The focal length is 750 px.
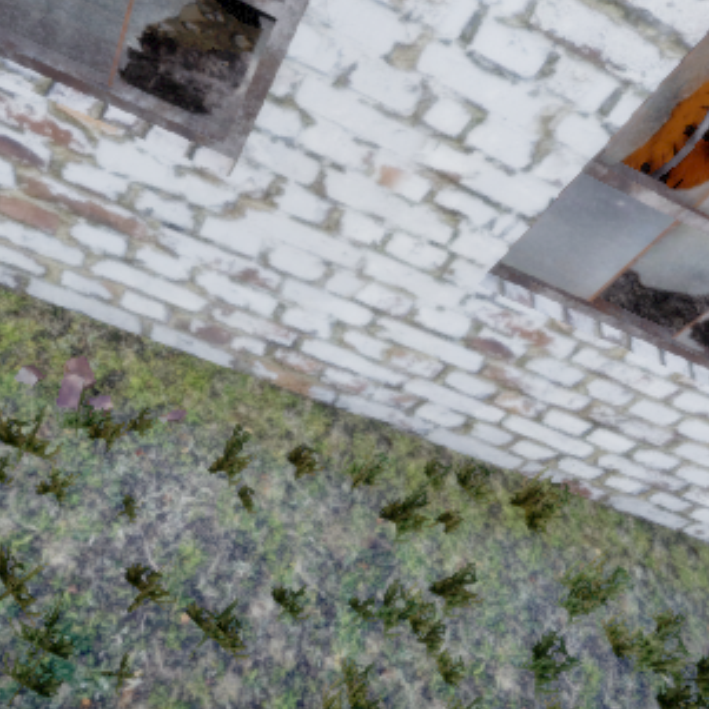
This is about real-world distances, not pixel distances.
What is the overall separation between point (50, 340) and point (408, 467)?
107 inches

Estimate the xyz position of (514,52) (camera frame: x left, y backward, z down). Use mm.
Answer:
(-743, -3275, -1398)

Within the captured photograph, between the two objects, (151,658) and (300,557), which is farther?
(300,557)

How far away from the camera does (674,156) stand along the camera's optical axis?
23.1 ft

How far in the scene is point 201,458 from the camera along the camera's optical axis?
17.3ft

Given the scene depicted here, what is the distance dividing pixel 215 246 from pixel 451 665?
3.05 metres

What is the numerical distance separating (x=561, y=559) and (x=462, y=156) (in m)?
3.61

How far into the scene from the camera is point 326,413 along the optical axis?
5851mm

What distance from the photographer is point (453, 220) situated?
4173mm

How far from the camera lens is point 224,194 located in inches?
169

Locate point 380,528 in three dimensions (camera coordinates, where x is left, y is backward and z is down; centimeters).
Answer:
(-21, -556, 119)

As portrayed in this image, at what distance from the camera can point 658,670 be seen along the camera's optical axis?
583 centimetres

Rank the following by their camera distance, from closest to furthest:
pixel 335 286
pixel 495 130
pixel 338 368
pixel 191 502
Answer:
1. pixel 495 130
2. pixel 335 286
3. pixel 191 502
4. pixel 338 368

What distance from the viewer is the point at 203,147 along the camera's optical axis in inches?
166

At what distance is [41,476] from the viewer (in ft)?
15.8

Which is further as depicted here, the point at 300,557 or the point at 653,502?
the point at 653,502

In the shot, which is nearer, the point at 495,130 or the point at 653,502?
the point at 495,130

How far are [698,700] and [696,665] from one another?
65 cm

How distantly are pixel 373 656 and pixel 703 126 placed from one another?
17.9 feet

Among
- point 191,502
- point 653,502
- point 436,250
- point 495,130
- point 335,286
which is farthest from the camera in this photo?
point 653,502

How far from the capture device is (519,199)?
3972mm

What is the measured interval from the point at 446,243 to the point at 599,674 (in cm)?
346

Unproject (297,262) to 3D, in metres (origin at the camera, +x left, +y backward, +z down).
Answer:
(0.34, -4.66, -0.59)
